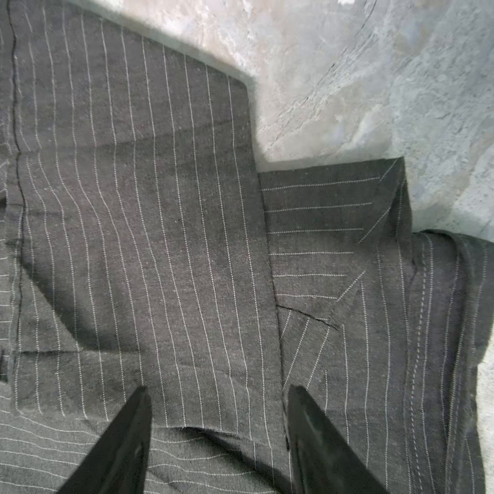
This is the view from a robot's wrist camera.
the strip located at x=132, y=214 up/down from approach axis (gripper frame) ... Up 2.0 cm.
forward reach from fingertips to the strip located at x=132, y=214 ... 11.2 cm.
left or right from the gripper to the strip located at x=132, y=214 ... Left.
